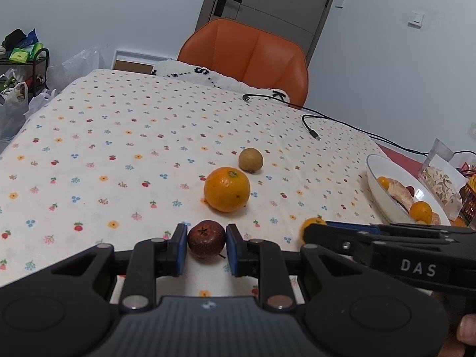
The real width of the brown round fruit @ 250,159 is roughly 2.8 cm.
Of the white bowl and the dark red fruit @ 206,239, the camera is closer to the dark red fruit.
Along the camera's viewing axis, the brown round fruit @ 250,159 is 26.3 cm out.
Looking through the camera, the orange chair is about 85.3 cm away.
